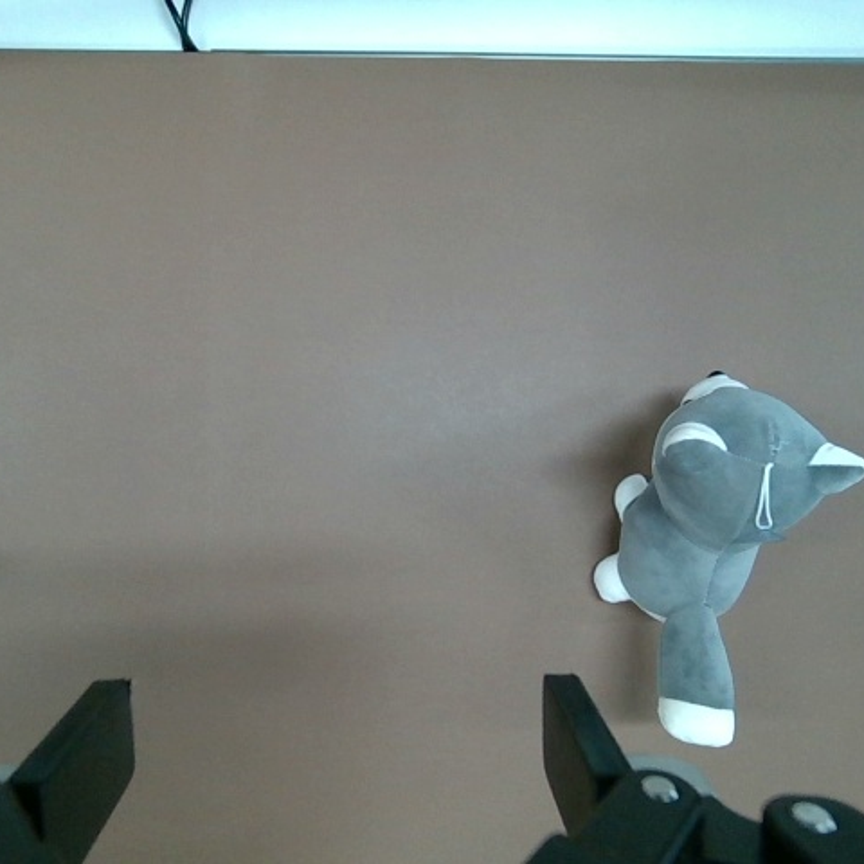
Find the left/right offset of the toy at (742, 467) relative to the tips of the gripper.
[1] 254 mm left [2] 254 mm right
=> 2
How far is the toy at (742, 467) beyond where the jaws currently end, along the gripper axis?
[1] 494 mm [2] 302 mm
=> 2
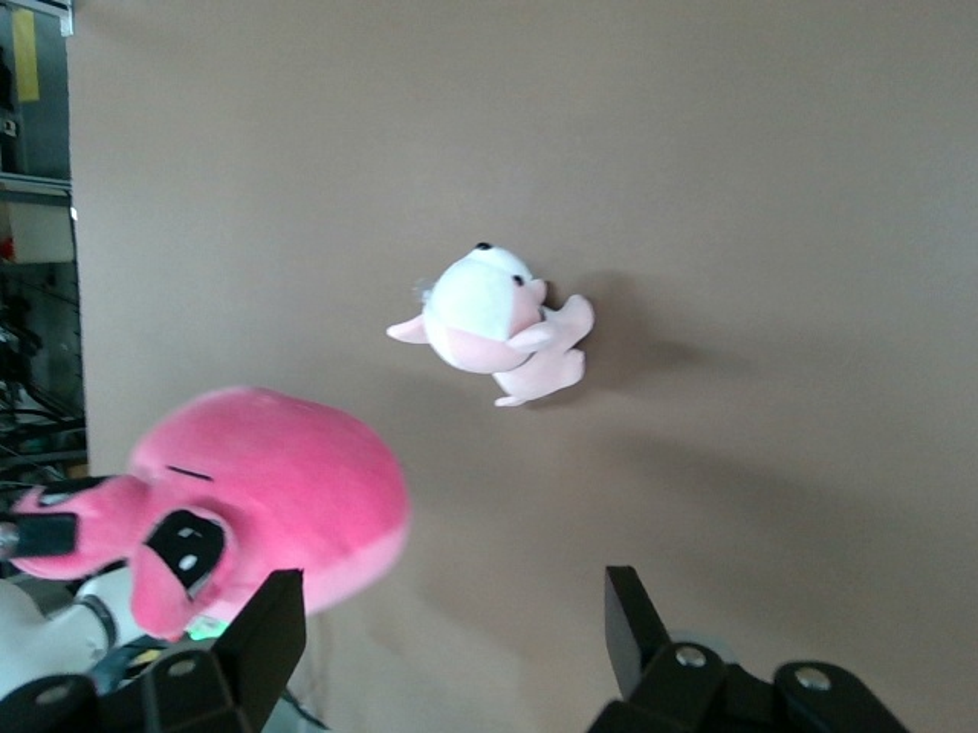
Find the left/right offset of the toy at (486, 321) relative to the tips of the gripper. Answer in millimeters.
=> 9 mm right
How far is the toy at (486, 321) beyond where the jaws currently end, along the gripper axis?
[1] 338 mm [2] 545 mm
=> 1
